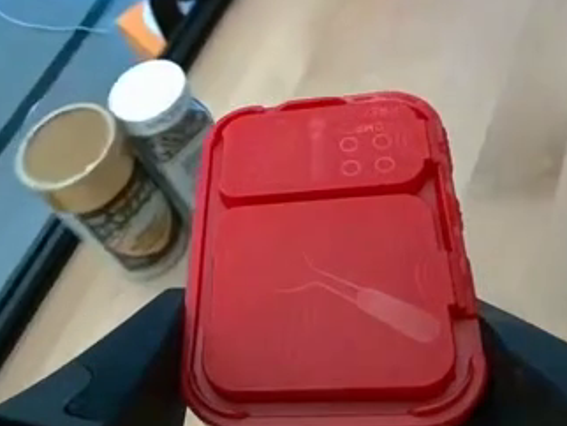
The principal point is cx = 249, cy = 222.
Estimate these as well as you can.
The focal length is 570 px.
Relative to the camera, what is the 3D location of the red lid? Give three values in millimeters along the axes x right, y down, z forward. (13, 17, 90)
